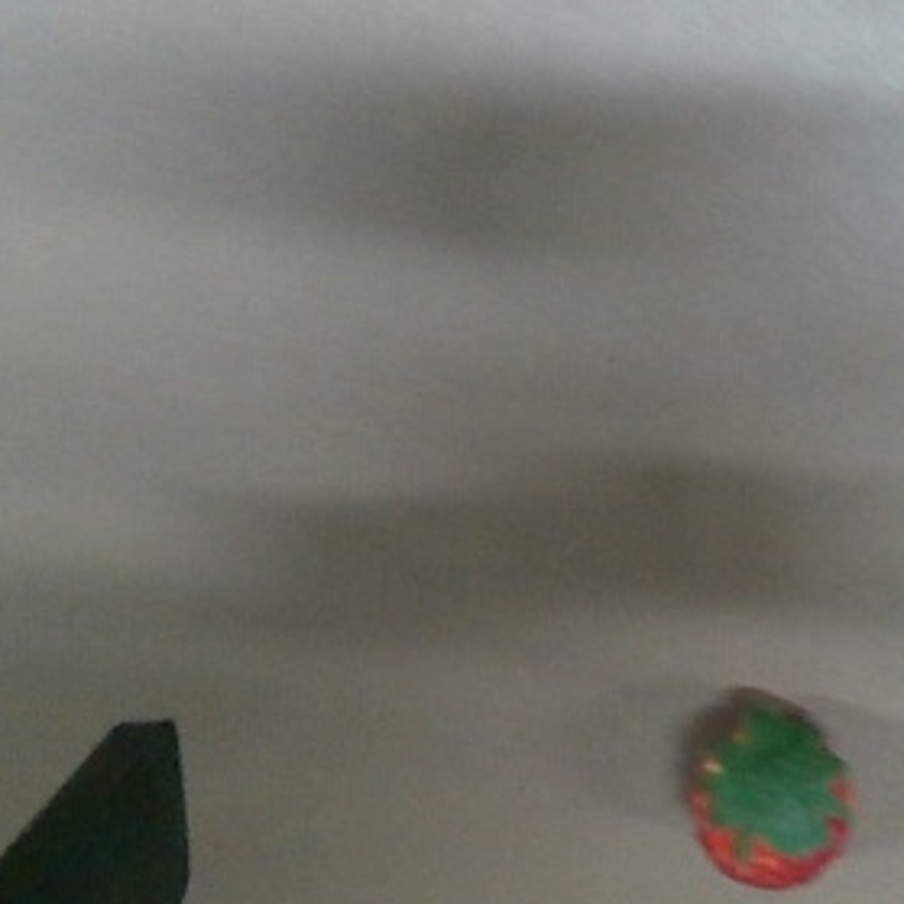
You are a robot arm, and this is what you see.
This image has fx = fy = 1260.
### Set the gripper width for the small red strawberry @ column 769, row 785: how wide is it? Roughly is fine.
3cm

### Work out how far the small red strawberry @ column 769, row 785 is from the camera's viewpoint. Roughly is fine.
24cm

